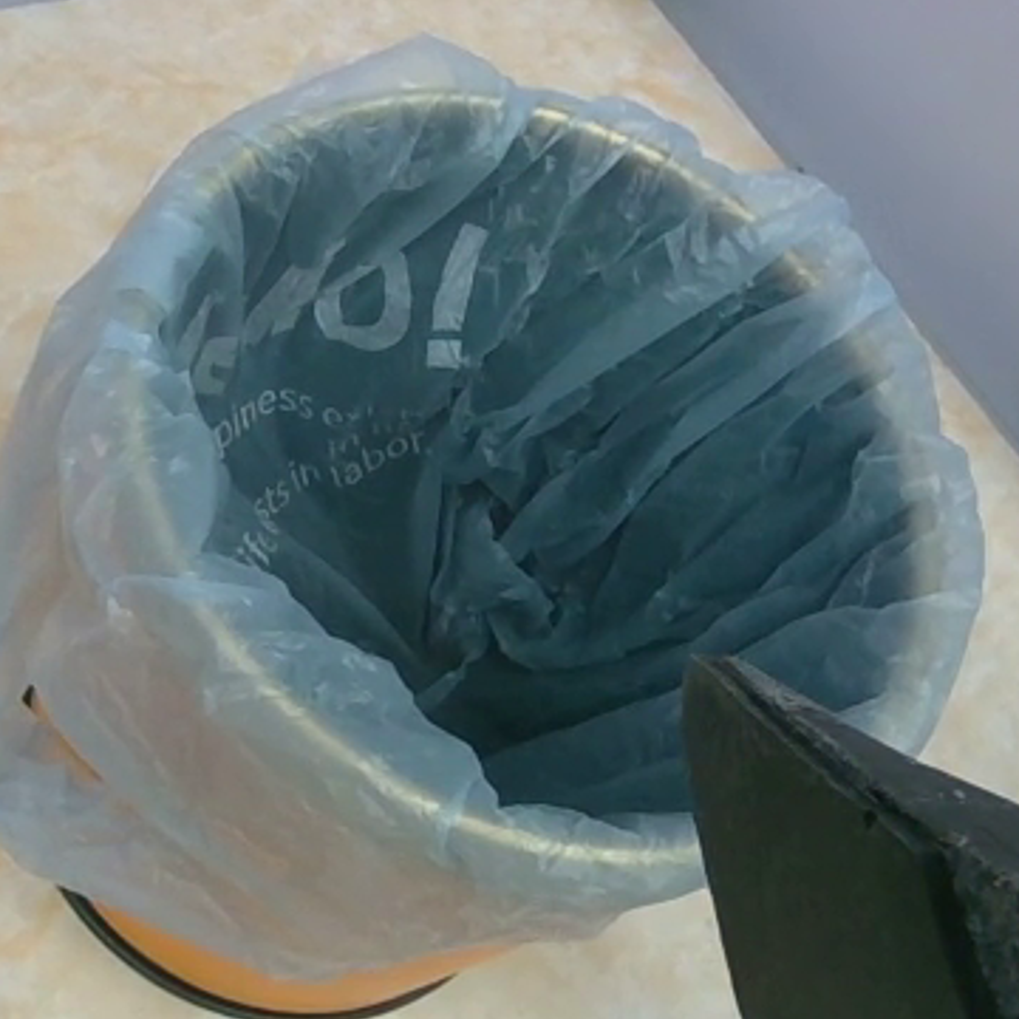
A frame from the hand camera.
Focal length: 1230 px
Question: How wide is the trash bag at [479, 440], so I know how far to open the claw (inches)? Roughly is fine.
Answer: 9 in

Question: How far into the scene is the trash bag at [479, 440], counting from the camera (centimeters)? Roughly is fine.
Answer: 45 cm

